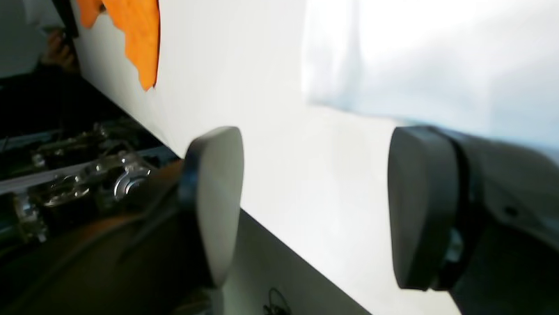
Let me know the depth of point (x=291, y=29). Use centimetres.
about 19 cm
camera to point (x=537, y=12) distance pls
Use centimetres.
about 9 cm
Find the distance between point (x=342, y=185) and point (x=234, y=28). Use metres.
about 0.12 m
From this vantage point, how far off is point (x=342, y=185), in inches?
about 7 in
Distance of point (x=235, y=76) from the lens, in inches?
about 10 in
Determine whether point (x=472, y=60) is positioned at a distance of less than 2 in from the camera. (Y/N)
N
